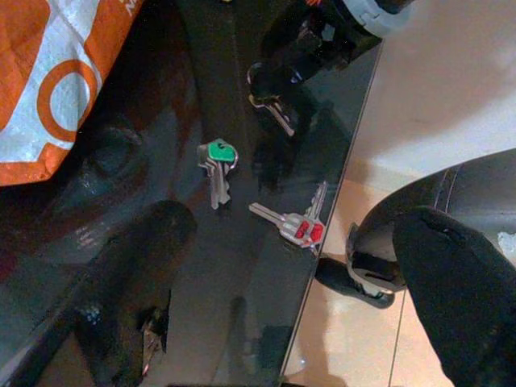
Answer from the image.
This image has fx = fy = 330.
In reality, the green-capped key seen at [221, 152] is 0.8 in wide.
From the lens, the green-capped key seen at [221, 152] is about 9.7 in away.
